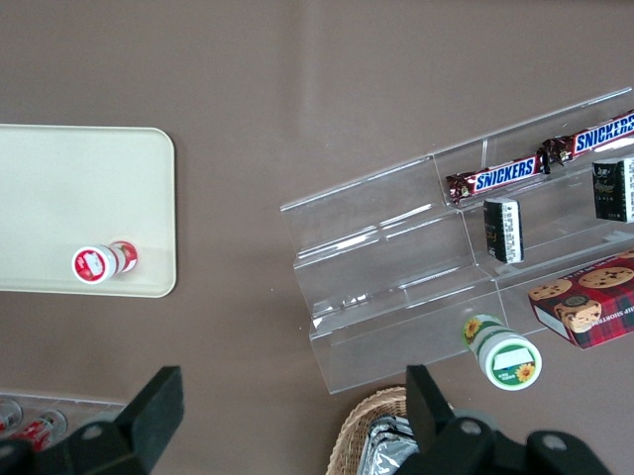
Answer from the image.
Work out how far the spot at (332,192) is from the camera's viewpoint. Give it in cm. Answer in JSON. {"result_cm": 57.0}
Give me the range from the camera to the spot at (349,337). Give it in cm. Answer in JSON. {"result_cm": 57.3}
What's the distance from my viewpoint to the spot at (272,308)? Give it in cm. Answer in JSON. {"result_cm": 60.3}
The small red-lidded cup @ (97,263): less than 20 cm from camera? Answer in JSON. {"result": false}
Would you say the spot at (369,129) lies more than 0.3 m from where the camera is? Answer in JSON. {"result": true}
